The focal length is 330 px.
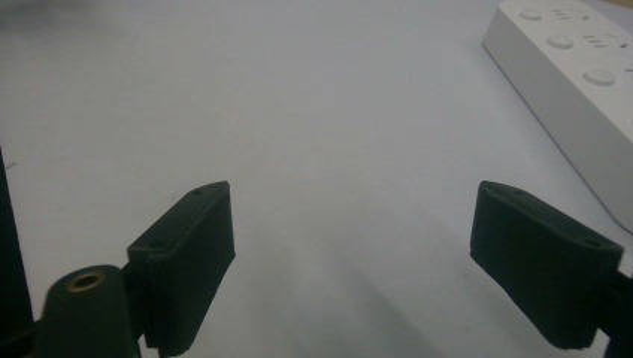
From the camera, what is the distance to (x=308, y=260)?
140 mm

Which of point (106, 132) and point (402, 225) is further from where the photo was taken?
point (106, 132)

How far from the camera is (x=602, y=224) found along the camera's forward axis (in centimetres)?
15.2

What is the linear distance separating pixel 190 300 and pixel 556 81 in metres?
0.22

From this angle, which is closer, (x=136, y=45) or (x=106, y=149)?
(x=106, y=149)

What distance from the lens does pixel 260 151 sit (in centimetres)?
18.6

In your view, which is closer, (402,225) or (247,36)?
(402,225)

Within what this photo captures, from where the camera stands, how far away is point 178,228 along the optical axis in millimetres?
71

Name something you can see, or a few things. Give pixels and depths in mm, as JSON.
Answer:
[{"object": "power strip", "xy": [575, 82], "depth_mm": 175}]

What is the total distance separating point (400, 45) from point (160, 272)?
0.873 ft

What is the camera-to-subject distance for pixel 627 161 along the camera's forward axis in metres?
0.15

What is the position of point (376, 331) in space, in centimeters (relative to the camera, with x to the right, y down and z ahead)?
(2.3, 5.7, 12.0)

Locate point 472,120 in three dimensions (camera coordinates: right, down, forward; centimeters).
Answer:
(9.9, -3.7, 20.4)

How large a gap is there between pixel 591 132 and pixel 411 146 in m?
0.09

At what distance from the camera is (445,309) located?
126 mm

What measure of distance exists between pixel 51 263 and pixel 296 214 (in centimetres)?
10.8

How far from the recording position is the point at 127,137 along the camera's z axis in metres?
0.20

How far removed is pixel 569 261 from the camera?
65 millimetres
